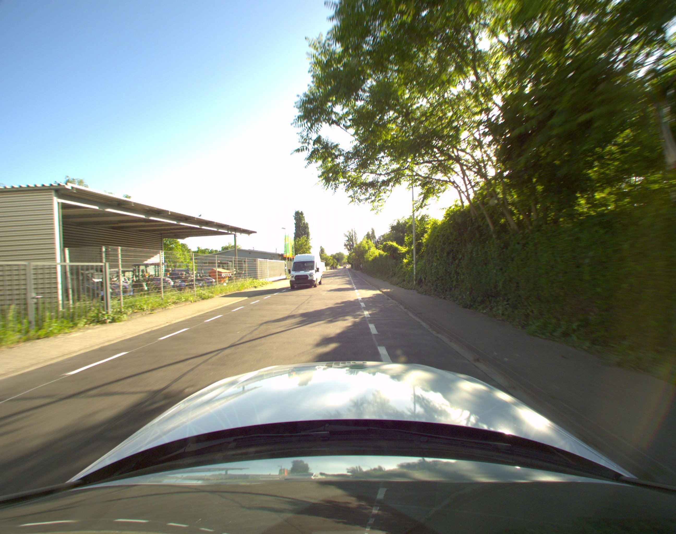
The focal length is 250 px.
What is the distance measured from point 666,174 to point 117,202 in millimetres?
16708

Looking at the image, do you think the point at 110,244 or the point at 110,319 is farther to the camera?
the point at 110,244

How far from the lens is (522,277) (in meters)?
5.56

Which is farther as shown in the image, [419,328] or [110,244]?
[110,244]

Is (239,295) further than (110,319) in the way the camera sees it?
Yes

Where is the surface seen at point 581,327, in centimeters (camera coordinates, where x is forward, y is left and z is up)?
(423, -400, -103)

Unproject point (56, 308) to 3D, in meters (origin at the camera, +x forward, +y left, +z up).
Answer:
(8.58, 9.70, -1.43)

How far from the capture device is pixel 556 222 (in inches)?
211

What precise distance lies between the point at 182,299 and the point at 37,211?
583cm

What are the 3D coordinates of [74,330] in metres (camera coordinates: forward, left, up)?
(7.53, 7.98, -1.90)

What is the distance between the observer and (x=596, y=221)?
412 cm

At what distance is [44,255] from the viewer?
922 centimetres

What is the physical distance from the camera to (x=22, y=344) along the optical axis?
6.45 metres

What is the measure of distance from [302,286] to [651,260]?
1780cm

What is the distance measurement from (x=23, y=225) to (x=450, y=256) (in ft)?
51.9

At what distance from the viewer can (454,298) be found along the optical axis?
29.8 feet

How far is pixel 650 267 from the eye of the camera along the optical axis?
317 centimetres

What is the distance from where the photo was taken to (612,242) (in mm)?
3725

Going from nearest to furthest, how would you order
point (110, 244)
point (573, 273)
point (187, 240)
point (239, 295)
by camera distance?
point (573, 273), point (239, 295), point (110, 244), point (187, 240)

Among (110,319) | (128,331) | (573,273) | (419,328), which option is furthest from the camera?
(110,319)

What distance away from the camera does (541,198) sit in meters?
4.67

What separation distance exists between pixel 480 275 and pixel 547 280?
268 cm

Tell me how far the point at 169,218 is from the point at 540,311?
1790 centimetres
